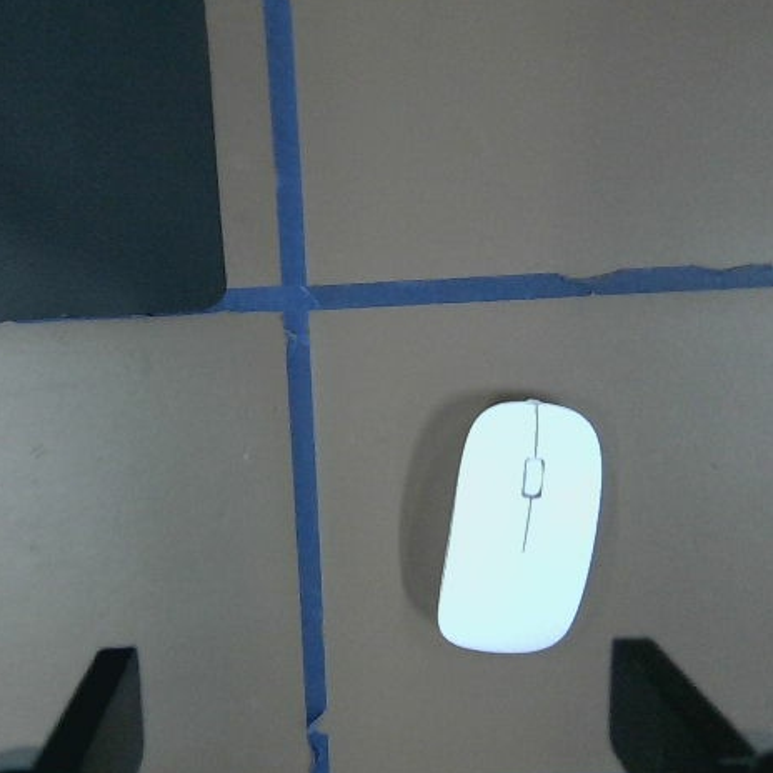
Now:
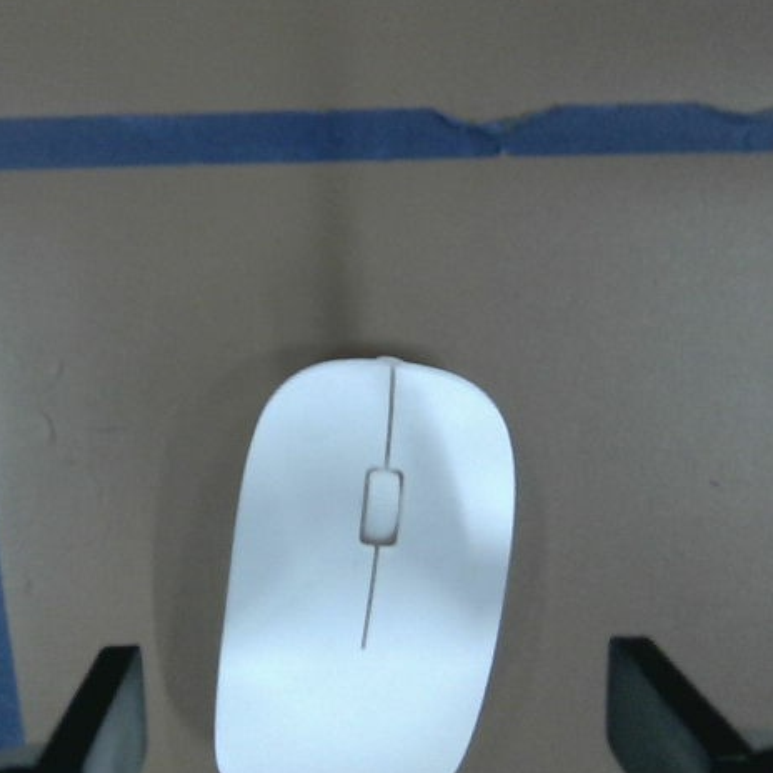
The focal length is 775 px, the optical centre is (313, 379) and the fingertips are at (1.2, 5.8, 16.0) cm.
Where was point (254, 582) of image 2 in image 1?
[466, 517]
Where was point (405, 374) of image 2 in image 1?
[543, 409]
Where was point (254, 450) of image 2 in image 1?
[466, 449]
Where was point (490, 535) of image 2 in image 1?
[589, 492]
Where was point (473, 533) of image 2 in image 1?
[581, 491]
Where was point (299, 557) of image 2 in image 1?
[488, 504]
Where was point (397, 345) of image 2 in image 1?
[536, 393]
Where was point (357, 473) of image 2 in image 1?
[520, 461]
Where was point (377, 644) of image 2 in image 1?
[530, 549]
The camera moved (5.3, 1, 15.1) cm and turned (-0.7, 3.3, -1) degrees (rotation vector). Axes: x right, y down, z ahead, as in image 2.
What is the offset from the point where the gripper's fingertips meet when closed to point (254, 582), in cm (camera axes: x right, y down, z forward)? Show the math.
Same point in image 1: (466, 517)
Lens distortion: small
Corrected for the turn = (466, 517) rotated by (0.7, -3.3, 1) degrees = (418, 508)
Shift in x = 418 − 254 = 164 px
Pixels from centre = 418 − 313 = 105 px
Depth = (focal length × move right − pixels from centre × move ahead) ÷ shift = (775 × 5.3 − 105 × 15.1) ÷ 164 = (4107.5 − 1585.5) ÷ 164 = 2522 ÷ 164 = 15.4 cm
Right of the camera = (x − centre x) × depth ÷ focal length = (254 − 313) × 15.4 ÷ 775 = -1.2 cm
Down from the camera = (y − centre y) × depth ÷ focal length = (582 − 379) × 15.4 ÷ 775 = 4.0 cm
Offset = (right, down, depth) − fingertips = (-1.2, 4.0, 15.4) − (1.2, 5.8, 16.0) = (-2.4, -1.8, -0.6) cm
If I closed now, would that point be between the fingertips? no
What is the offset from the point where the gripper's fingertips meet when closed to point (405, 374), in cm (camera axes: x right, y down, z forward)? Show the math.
Same point in image 1: (543, 409)
Lens distortion: small
Corrected for the turn = (543, 409) rotated by (0.7, -3.3, 1) degrees = (495, 403)
Shift in x = 495 − 405 = 90 px
Pixels from centre = 495 − 313 = 182 px
Depth = (focal length × move right − pixels from centre × move ahead) ÷ shift = (775 × 5.3 − 182 × 15.1) ÷ 90 = (4107.5 − 2748.2) ÷ 90 = 1359.3 ÷ 90 = 15.1 cm
Right of the camera = (x − centre x) × depth ÷ focal length = (405 − 313) × 15.1 ÷ 775 = 1.8 cm
Down from the camera = (y − centre y) × depth ÷ focal length = (374 − 379) × 15.1 ÷ 775 = -0.1 cm
Offset = (right, down, depth) − fingertips = (1.8, -0.1, 15.1) − (1.2, 5.8, 16.0) = (0.6, -5.9, -0.9) cm
If I closed now, would that point be between the fingertips? no
